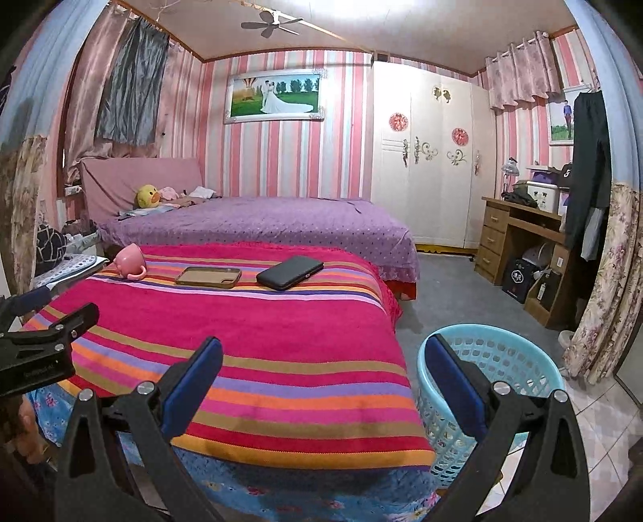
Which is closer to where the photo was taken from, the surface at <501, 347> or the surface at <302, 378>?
surface at <302, 378>
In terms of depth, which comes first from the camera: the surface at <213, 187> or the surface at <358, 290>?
surface at <358, 290>
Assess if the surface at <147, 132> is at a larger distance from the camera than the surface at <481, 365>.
yes
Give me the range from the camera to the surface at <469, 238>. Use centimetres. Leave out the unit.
253.6
